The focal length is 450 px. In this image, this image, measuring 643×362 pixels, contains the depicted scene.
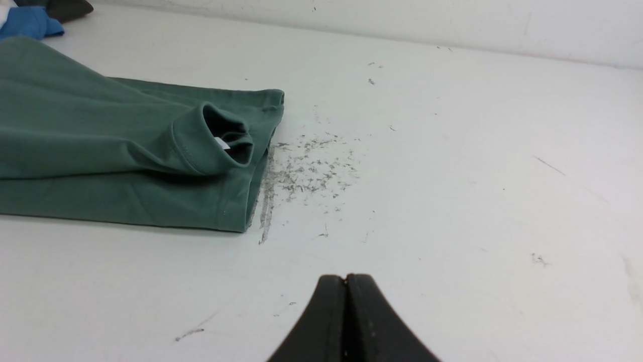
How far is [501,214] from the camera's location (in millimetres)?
387

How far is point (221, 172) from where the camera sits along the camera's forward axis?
1.134ft

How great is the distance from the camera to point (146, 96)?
0.447 metres

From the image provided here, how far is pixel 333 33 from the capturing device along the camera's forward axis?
765mm

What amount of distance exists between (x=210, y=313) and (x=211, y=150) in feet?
0.376

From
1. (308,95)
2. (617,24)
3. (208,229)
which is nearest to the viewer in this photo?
(208,229)

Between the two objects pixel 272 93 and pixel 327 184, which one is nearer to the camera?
pixel 327 184

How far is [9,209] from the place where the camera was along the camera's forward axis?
0.339 metres

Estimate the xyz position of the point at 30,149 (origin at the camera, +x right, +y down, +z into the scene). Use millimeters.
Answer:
(-219, -29, 334)

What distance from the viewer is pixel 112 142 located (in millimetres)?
331

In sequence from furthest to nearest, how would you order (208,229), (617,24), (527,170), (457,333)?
(617,24), (527,170), (208,229), (457,333)

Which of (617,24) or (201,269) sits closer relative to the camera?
(201,269)

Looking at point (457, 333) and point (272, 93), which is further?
point (272, 93)

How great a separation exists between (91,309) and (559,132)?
48.9 cm

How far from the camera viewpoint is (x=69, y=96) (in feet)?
1.406

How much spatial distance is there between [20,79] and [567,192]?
0.519 metres

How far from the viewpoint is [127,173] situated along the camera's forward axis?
0.340 metres

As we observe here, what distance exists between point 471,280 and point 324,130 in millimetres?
237

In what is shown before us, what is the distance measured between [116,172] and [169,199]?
0.148 ft

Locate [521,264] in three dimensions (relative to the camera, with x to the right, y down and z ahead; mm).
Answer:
(141, 55, 339)

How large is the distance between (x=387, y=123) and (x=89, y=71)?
0.311 meters

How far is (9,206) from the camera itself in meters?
0.338

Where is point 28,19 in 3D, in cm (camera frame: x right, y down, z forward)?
(-41.3, -23.3, 62.3)
